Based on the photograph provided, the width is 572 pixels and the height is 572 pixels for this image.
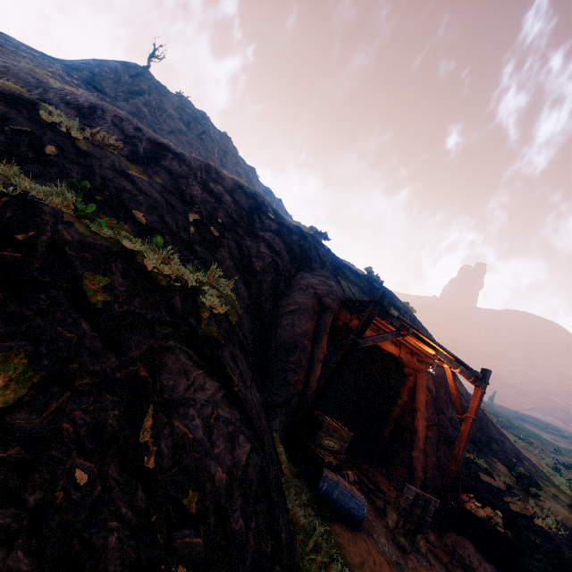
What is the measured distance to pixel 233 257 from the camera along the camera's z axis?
8.70 m

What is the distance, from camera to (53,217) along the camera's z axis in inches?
136

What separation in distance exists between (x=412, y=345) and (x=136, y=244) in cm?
939

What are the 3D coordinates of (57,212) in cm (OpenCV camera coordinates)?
(-289, -93, 362)

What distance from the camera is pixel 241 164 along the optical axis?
1486 inches

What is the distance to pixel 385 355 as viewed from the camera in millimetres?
12648

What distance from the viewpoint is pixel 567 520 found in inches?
334

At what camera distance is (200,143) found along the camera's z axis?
3228 centimetres

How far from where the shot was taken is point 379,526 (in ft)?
20.3

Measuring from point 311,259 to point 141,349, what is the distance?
30.4ft

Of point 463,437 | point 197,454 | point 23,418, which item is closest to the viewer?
point 23,418

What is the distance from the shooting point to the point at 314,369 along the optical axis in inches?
334

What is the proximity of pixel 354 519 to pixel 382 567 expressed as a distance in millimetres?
758

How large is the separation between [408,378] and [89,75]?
36200 mm

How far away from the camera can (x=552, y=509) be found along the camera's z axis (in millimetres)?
8656

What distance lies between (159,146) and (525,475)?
20132 millimetres

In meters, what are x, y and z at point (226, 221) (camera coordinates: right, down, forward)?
(-2.17, -2.37, 10.45)

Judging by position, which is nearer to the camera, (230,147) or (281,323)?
(281,323)

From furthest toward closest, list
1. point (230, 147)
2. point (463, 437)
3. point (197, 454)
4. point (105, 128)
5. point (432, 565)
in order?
point (230, 147), point (105, 128), point (463, 437), point (432, 565), point (197, 454)

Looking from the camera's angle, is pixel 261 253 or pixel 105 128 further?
pixel 105 128

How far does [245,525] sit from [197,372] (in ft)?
4.84

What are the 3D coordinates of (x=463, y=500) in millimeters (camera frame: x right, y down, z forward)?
(4899, 5936, 7898)

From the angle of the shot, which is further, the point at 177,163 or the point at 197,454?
the point at 177,163
